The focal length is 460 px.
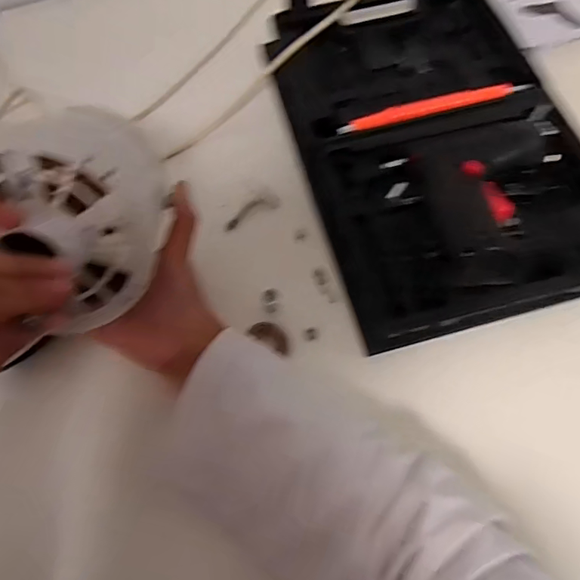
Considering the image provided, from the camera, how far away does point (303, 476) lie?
0.271 m

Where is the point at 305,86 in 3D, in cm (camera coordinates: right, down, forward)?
(1.4, -18.4, 42.0)

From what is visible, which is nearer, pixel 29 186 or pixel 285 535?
pixel 29 186

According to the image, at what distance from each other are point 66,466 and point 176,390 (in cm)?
9.5

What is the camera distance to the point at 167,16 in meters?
0.559

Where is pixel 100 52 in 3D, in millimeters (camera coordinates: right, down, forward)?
(-213, -267, 521)

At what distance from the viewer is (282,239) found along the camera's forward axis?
0.388 metres

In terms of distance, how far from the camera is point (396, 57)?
443mm

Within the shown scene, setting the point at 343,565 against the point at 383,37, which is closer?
the point at 343,565

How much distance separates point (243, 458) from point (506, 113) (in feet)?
1.136

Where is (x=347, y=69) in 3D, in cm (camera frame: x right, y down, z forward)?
(5.3, -20.5, 43.1)

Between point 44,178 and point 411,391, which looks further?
point 411,391

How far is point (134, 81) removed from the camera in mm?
557

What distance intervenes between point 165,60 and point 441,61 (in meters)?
0.334

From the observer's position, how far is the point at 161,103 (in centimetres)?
45.7

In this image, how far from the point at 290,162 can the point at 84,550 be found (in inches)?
13.27

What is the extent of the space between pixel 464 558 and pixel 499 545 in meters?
0.021

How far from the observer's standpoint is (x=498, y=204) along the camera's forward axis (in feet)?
1.050

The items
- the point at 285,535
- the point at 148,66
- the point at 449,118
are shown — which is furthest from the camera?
the point at 148,66

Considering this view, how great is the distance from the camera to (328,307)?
36.6 cm

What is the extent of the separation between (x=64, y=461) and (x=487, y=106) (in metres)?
0.432

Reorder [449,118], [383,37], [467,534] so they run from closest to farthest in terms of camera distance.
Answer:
1. [467,534]
2. [449,118]
3. [383,37]

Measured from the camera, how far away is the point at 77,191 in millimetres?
216
